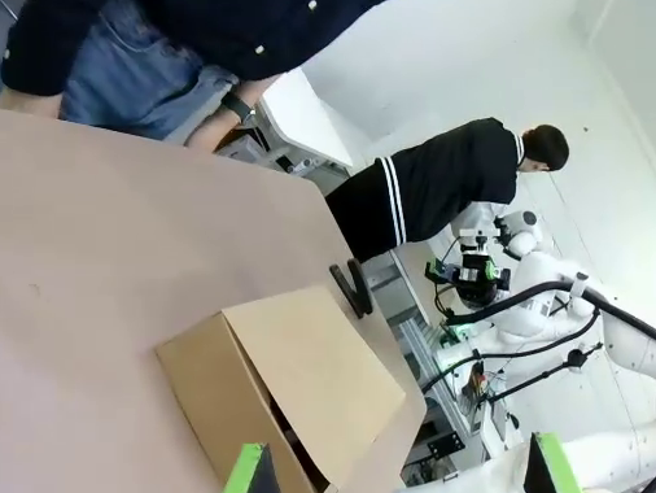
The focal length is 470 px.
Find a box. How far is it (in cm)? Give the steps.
Location: (278, 371)
Edge pixels: (241, 305), (339, 487)
Apparent span = sqrt((339 - 241)^2 + (487 - 305)^2) = 207 px
True span ≈ 18.7 cm
Distance from the camera = focal length * true span / apparent span = 470 * 18.7 / 207 = 42.5 cm
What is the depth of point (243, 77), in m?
0.627
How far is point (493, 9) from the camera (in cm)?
241.1
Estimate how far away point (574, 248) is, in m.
3.149
